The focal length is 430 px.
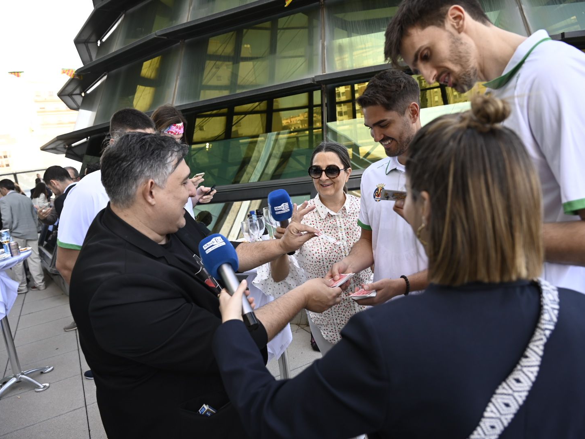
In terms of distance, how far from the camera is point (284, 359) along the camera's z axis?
12.0 feet

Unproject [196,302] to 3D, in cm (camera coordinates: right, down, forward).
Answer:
(-43, 37, 192)

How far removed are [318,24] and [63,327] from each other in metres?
6.37

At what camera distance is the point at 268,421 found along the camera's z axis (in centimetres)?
108

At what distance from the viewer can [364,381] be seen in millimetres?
949

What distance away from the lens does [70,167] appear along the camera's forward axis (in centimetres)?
1120

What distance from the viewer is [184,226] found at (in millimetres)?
2367

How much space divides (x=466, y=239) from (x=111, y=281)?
50.9 inches

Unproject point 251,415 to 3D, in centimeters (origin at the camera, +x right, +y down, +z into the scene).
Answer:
(-11, 51, 112)

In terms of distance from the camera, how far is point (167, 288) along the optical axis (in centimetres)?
173

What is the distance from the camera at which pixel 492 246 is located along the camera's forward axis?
0.98 meters

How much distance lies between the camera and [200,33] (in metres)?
7.70

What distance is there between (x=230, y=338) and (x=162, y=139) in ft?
3.72

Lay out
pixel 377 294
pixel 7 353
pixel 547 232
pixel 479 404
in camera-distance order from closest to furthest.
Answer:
pixel 479 404, pixel 547 232, pixel 377 294, pixel 7 353

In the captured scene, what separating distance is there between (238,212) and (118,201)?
525 cm

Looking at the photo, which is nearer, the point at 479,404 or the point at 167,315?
the point at 479,404

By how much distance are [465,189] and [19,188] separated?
16.1 meters

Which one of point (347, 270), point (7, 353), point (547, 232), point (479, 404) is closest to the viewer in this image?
point (479, 404)

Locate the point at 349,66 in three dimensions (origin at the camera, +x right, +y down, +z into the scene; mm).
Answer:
(858, -2321, 6527)

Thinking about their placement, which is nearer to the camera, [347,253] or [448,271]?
[448,271]

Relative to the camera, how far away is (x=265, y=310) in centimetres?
196

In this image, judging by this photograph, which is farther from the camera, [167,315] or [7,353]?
[7,353]

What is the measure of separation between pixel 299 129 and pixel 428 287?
20.1 ft
